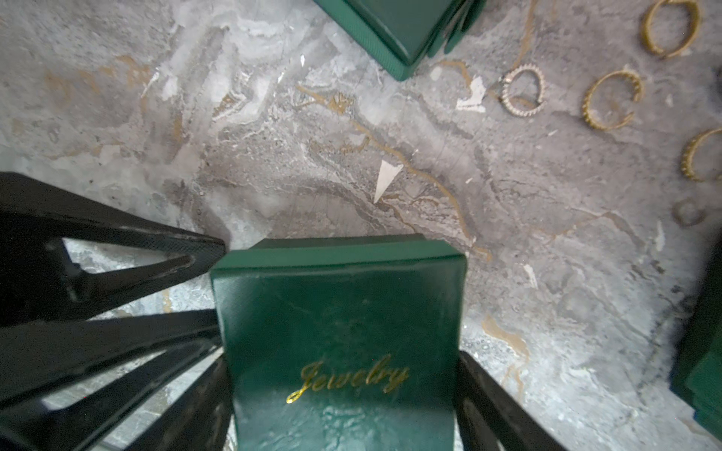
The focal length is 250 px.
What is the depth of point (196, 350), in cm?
9.7
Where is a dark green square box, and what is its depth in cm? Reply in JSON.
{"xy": [339, 315], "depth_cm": 8.4}
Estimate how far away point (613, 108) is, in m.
0.106
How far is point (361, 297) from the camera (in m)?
0.082
